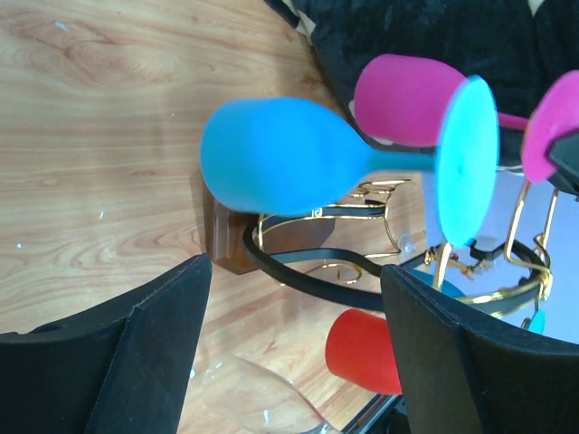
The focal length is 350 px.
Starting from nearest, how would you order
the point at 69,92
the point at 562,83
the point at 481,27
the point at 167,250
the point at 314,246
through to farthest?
1. the point at 562,83
2. the point at 69,92
3. the point at 167,250
4. the point at 481,27
5. the point at 314,246

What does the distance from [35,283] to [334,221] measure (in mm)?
388

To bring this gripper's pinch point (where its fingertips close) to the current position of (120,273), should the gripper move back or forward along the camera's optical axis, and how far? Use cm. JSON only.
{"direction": "forward", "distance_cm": 17.8}

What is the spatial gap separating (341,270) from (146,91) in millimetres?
383

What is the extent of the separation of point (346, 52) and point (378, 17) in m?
0.055

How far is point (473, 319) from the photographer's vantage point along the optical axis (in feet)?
0.277

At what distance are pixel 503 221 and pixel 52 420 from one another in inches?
33.24

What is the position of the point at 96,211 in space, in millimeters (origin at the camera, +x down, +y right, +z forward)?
(-8, -177, 313)

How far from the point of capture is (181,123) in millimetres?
372

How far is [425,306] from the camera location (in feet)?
0.313

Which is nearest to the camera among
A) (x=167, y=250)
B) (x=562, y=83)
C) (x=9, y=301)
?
(x=562, y=83)

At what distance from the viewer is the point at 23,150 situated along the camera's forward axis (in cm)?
27.5

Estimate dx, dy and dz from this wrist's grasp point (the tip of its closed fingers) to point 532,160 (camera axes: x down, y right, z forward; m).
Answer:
(-0.060, 0.164, 0.091)

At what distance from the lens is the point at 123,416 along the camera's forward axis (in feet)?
0.255

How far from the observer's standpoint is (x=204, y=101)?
394 mm

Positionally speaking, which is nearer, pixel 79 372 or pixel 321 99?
pixel 79 372

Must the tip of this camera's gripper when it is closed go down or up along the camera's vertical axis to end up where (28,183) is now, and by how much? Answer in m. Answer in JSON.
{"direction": "up", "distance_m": 0.047}

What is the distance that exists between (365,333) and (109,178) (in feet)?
0.922

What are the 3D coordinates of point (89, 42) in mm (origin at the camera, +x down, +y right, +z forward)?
(-157, -182, 308)

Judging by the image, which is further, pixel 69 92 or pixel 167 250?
pixel 167 250

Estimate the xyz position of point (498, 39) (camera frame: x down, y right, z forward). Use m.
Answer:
(-0.204, 0.230, 0.393)

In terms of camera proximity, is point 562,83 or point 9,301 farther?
point 9,301

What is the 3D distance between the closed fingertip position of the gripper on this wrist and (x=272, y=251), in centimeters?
30.8

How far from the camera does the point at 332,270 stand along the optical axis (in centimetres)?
56.0

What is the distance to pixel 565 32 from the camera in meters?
0.369

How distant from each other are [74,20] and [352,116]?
0.376 meters

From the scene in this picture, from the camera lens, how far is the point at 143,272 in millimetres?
343
